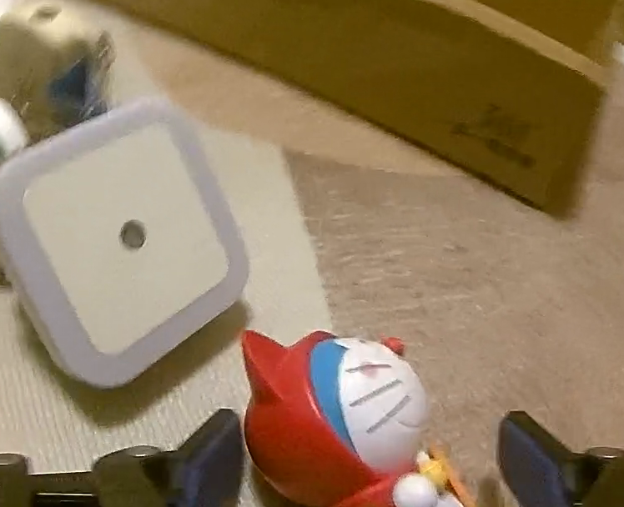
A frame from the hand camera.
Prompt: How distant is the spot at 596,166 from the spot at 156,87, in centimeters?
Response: ~22.7cm

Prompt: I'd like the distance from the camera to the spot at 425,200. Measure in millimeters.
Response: ~255mm

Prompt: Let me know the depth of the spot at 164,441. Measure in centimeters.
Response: ~16.2cm

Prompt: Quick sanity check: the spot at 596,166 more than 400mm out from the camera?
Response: no

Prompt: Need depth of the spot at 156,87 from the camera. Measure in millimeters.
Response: ~271mm

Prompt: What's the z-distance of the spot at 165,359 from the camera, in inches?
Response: ~7.1in

